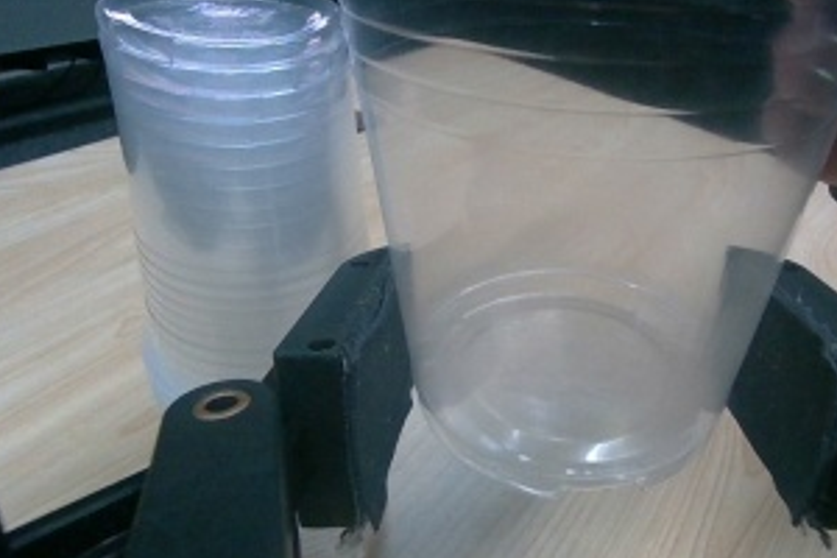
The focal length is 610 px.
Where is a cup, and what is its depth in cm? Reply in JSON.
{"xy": [224, 48], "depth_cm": 11.5}
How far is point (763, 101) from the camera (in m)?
0.061
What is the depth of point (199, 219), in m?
0.133
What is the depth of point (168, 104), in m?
0.120
